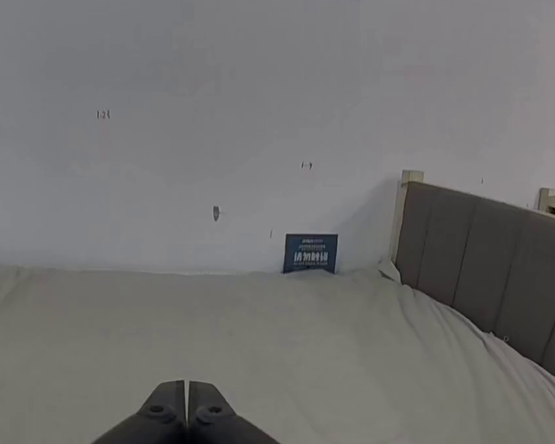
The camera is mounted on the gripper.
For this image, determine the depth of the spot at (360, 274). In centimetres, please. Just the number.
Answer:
114.6
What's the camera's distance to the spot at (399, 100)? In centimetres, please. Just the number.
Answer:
117.9
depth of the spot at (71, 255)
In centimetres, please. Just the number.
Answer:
99.5
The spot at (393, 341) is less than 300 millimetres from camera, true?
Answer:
No
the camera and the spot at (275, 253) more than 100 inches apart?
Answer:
No
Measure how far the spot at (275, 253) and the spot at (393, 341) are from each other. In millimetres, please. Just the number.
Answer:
524
